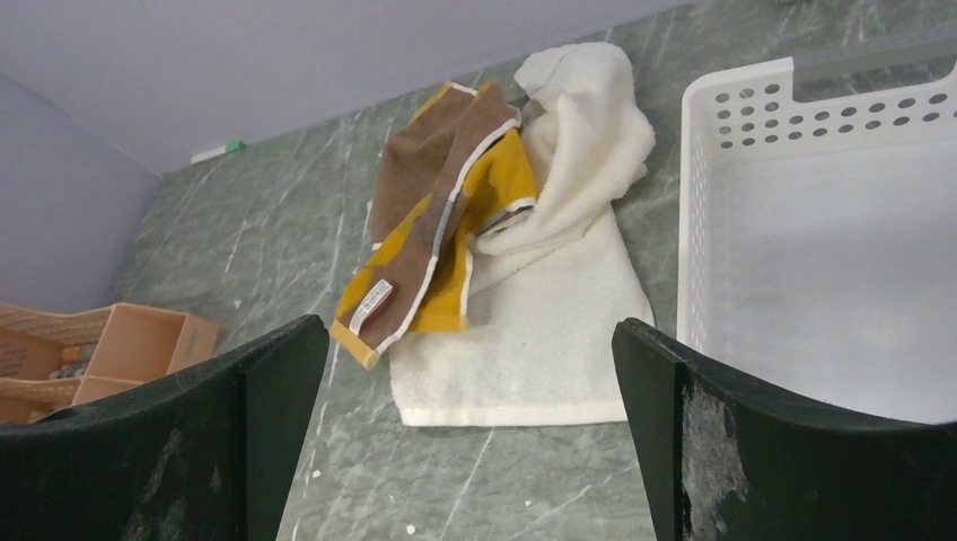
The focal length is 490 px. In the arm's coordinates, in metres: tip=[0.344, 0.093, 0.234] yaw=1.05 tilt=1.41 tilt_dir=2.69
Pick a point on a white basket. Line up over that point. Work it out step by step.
White basket: pixel (818, 241)
Spot straight below the gripper: (628, 449)
Error right in the image: about 0.146 m
Error up in the image: about 0.121 m
Image right, in the arm's axes = (cos(yaw), sin(yaw)) = (cos(1.05), sin(1.05)) = (0.498, 0.867)
Image up, in the arm's axes = (-sin(yaw), cos(yaw)) = (-0.867, 0.498)
Move = error right * image right + error up * image up = 0.146 * (0.498, 0.867) + 0.121 * (-0.867, 0.498) = (-0.032, 0.187) m
Target = tip + move = (0.344, 0.093) + (-0.032, 0.187) = (0.312, 0.280) m
Length of the move = sqrt((-0.032)^2 + 0.187^2) = 0.190 m
Lined up before the move (within 0.02 m)? 0.190 >= 0.02, so no
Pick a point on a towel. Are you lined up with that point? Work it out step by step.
Towel: pixel (456, 180)
Spot straight below the gripper: (628, 449)
Error right in the image: about -0.088 m
Error up in the image: about 0.195 m
Image right, in the arm's axes = (cos(yaw), sin(yaw)) = (cos(1.05), sin(1.05)) = (0.498, 0.867)
Image up, in the arm's axes = (-sin(yaw), cos(yaw)) = (-0.867, 0.498)
Move = error right * image right + error up * image up = -0.088 * (0.498, 0.867) + 0.195 * (-0.867, 0.498) = (-0.213, 0.021) m
Target = tip + move = (0.344, 0.093) + (-0.213, 0.021) = (0.131, 0.114) m
Length of the move = sqrt((-0.213)^2 + 0.021^2) = 0.214 m
Lined up (within 0.02 m)? 0.214 >= 0.02, so no
